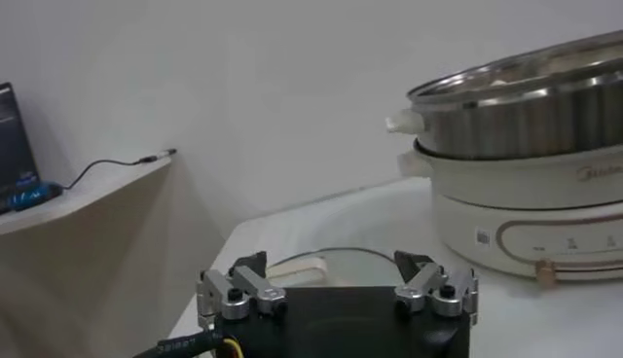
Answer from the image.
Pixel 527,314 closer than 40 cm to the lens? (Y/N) Y
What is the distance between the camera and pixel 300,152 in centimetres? 75.7 cm
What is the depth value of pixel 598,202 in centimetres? 28.5 cm
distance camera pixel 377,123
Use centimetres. 72.9 cm
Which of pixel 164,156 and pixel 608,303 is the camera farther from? Pixel 164,156
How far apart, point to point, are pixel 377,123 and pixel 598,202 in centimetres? 48.3 cm
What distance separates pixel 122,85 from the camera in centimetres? 73.5 cm
